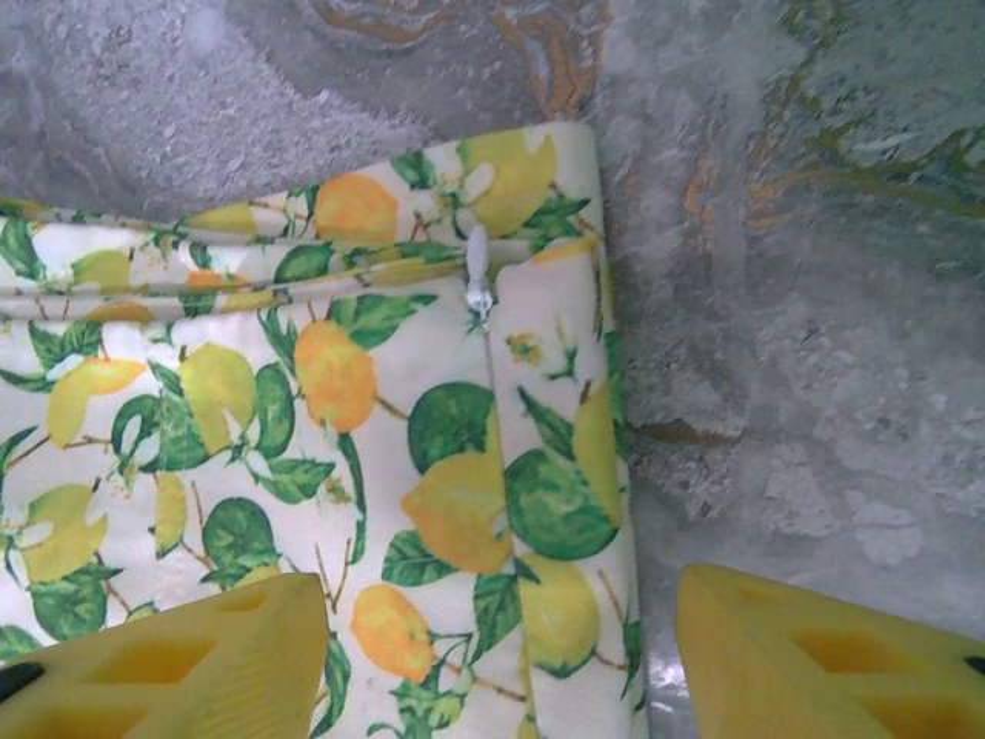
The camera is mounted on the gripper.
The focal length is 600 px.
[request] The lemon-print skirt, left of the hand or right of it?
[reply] Left
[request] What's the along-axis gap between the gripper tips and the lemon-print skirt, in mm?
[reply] 40 millimeters
